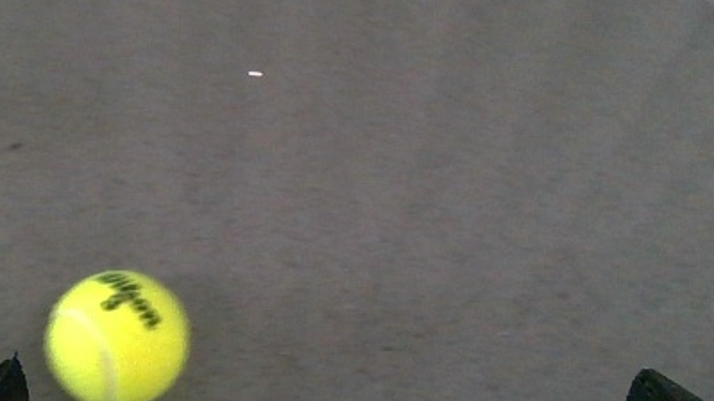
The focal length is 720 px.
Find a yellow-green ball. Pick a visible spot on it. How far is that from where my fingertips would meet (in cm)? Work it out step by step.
Where the fingertips would meet: pixel (312, 385), depth ≈ 10.0 cm
Yellow-green ball: pixel (119, 328), depth ≈ 30.9 cm
Forward = object depth − fingertip depth = 30.9 − 10.0 = 20.9 cm
Right of the fingertips ≈ -6.8 cm
Down from the fingertips ≈ 2.2 cm
Straight-line distance = √(forward² + right² + down²) = √(20.9² + (-6.8)² + 2.2²) = 22.1 cm
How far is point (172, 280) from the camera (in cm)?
42.5
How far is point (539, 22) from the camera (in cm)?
67.1
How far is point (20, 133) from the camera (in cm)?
50.5
